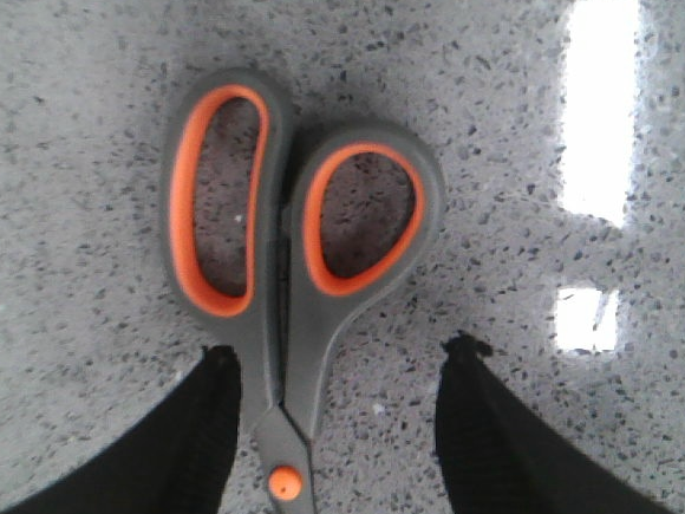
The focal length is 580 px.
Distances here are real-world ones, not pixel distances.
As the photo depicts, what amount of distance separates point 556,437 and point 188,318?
12.7cm

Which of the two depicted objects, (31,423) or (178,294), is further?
(31,423)

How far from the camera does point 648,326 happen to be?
156 mm

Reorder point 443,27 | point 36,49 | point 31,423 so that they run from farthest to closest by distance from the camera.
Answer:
1. point 31,423
2. point 36,49
3. point 443,27

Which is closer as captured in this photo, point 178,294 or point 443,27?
point 443,27

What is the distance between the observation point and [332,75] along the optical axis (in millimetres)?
157

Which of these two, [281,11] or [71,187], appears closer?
[281,11]

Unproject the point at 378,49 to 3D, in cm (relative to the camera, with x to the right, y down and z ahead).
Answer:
(1.0, -5.5, 15.3)

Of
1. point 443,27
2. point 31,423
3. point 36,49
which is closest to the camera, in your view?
point 443,27

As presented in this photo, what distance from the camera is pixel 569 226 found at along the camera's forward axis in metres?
0.154

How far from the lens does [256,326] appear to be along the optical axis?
17.1 centimetres

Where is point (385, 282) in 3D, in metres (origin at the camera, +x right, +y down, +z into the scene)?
(0.012, 0.007, 0.160)

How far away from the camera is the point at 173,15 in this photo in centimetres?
16.2

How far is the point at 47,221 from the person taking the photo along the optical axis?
0.185 metres

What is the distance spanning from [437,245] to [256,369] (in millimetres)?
65

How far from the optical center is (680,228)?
14.9 cm

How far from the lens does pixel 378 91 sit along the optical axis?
15.5 cm

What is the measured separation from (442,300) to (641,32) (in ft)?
0.276

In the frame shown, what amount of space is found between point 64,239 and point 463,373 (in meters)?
0.140

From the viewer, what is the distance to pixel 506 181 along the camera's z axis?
0.506 feet

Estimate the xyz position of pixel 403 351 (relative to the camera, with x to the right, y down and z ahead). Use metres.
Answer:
(0.018, 0.028, 0.172)

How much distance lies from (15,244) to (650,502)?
187mm

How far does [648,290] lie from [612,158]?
0.036 metres
